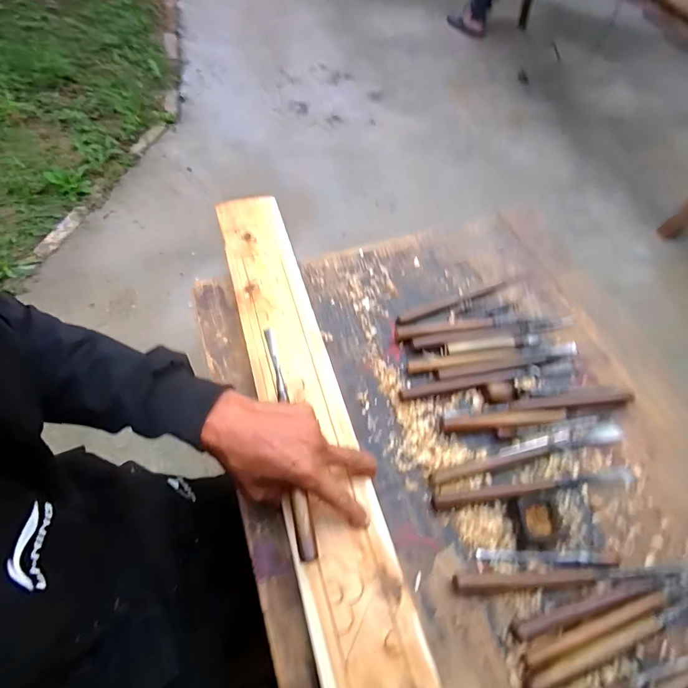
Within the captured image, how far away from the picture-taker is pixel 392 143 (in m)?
1.718

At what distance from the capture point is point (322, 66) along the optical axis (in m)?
1.954

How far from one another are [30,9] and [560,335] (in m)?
2.670

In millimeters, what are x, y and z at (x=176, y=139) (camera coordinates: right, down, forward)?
(-617, -755, 1508)

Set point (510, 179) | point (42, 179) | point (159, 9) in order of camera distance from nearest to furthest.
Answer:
point (42, 179)
point (510, 179)
point (159, 9)

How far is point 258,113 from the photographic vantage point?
1.719 meters

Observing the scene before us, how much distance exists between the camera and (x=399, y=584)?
1.301 ft

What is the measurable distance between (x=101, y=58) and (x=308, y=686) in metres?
2.284

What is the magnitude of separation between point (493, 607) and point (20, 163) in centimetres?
181.7

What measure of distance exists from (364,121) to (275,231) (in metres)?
1.377

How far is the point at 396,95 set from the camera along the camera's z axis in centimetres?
186.3

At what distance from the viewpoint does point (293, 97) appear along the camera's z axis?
5.943 ft

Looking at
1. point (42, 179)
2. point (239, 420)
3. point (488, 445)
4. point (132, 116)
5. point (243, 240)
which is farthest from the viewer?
point (132, 116)

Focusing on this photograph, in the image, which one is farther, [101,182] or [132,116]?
[132,116]

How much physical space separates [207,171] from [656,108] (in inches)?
87.05

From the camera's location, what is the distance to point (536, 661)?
38.8 cm

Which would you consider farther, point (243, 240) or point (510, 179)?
point (510, 179)

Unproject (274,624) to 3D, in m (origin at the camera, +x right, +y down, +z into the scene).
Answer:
(-0.068, 0.273, 0.399)

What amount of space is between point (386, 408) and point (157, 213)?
1178 mm

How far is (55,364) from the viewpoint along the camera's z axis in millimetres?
353

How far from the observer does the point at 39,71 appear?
5.311 feet

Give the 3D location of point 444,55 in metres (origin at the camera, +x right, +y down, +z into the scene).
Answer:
(0.503, -1.444, 2.046)

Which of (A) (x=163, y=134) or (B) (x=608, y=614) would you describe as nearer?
(B) (x=608, y=614)
